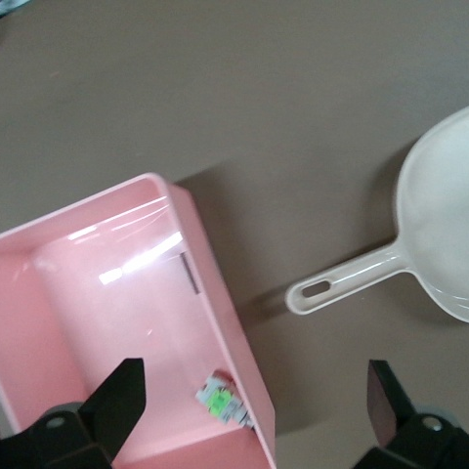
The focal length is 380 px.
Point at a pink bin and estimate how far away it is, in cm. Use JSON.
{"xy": [108, 278], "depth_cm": 46.1}
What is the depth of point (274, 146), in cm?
43.5
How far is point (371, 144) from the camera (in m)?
0.427
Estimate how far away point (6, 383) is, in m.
0.392
